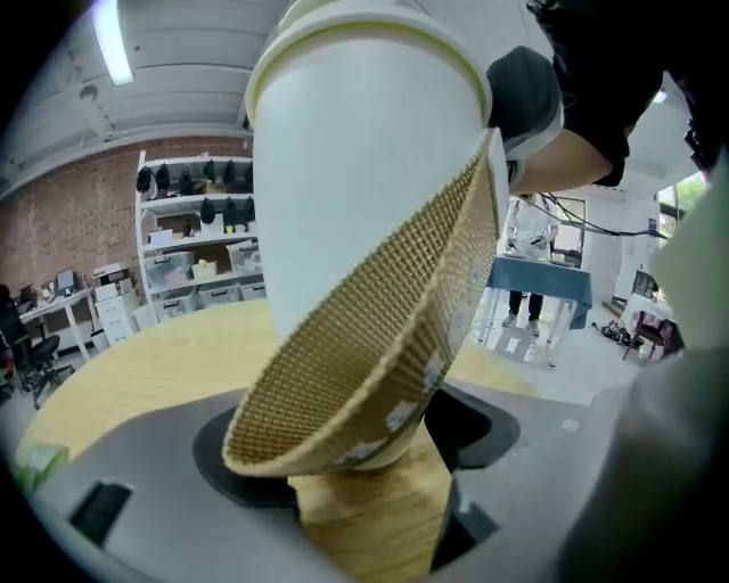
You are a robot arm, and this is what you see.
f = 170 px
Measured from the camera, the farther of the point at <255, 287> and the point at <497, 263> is the point at <255, 287>.
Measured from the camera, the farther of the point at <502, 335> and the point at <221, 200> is the point at <502, 335>.
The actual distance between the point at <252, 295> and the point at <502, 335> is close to 283 cm.
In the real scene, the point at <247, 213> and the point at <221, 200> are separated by 31 cm, point to point.
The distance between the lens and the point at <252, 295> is 173 cm.
